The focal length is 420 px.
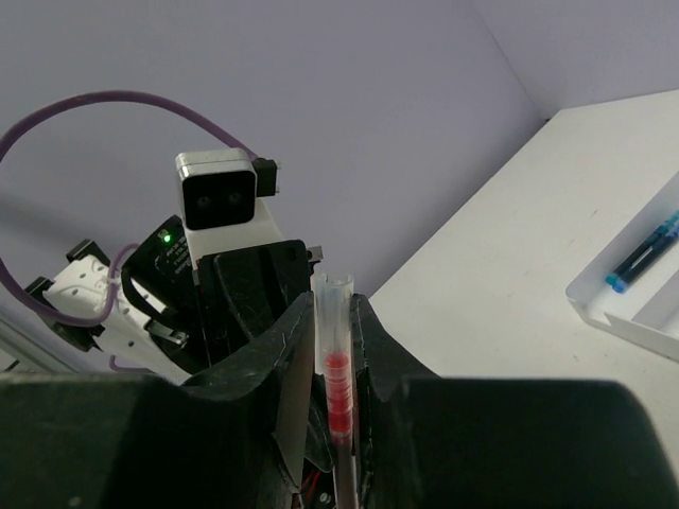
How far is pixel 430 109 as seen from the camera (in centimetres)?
82.3

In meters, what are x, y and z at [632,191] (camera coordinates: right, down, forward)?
(0.365, -0.077, 0.529)

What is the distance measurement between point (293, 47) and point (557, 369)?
0.65m

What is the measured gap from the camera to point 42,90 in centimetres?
62.2

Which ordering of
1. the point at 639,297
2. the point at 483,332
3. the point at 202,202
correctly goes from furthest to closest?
1. the point at 483,332
2. the point at 639,297
3. the point at 202,202

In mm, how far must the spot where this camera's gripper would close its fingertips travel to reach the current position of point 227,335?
104

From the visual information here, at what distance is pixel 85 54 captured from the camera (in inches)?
24.80

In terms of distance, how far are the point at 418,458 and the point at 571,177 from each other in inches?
28.22

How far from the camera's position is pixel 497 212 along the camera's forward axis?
2.370 feet

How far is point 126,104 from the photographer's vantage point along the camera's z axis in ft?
2.16

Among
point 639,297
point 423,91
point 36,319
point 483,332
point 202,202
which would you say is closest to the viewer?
point 202,202

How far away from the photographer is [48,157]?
63.7cm

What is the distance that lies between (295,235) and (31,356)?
19.02 inches

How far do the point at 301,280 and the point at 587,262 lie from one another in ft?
1.33

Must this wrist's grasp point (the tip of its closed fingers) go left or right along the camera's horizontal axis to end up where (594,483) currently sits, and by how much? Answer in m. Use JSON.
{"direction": "right", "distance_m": 0.023}

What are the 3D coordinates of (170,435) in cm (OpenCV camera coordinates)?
(-1.6, 1.7, 3.7)

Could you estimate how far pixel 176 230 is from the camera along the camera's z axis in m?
0.30

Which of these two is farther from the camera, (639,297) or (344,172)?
(344,172)

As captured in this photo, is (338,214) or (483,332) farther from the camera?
(338,214)

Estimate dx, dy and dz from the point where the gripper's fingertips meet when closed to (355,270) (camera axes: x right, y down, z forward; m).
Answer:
(0.020, 0.020, 0.687)

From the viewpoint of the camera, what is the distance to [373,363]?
86 mm

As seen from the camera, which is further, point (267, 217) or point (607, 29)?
point (607, 29)

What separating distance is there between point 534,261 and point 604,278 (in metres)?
0.12

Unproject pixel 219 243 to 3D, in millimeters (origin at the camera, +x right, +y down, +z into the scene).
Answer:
(-78, -5, 249)

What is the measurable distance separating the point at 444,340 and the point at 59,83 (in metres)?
0.69

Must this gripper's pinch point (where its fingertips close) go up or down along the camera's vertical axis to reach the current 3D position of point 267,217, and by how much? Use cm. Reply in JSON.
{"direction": "up", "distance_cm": 4.0}

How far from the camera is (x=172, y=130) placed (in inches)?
26.92
